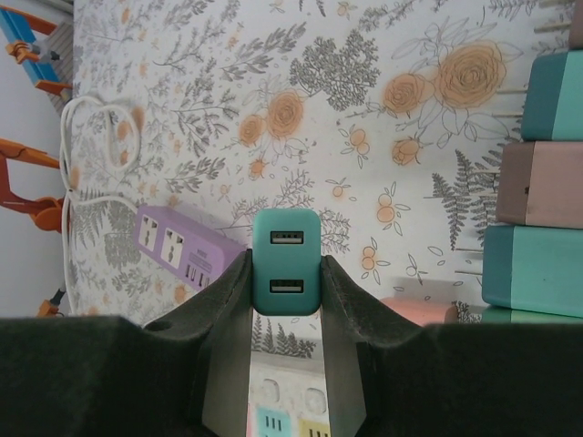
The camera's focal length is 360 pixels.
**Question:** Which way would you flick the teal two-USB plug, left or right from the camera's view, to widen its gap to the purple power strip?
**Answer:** Right.

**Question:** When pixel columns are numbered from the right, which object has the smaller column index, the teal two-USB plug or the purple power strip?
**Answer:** The teal two-USB plug.

